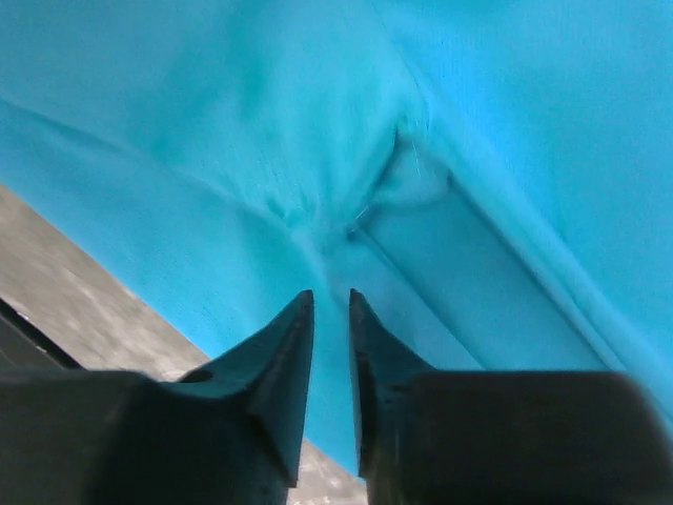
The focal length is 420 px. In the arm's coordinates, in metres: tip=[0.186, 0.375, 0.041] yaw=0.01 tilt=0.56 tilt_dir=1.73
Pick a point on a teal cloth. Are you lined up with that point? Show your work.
Teal cloth: at (456, 160)
Where the gripper would land: (335, 284)
Offset right in the image ≈ 0.043 m
Offset up in the image ≈ 0.049 m
Image right, in the arm's axes = (cos(yaw), sin(yaw)) = (cos(0.01), sin(0.01)) = (1.000, 0.010)
Image up, in the arm's axes = (-sin(yaw), cos(yaw)) = (-0.010, 1.000)
Move = offset right × image right + offset up × image up = 0.043 × (1.000, 0.010) + 0.049 × (-0.010, 1.000) = (0.043, 0.049) m
Target = tip + move = (0.186, 0.375) + (0.043, 0.049) = (0.229, 0.424) m
Distance to move = √(0.043² + 0.049²) = 0.065 m
Lined up (within 0.02 m)? 0.065 ≥ 0.02, so no
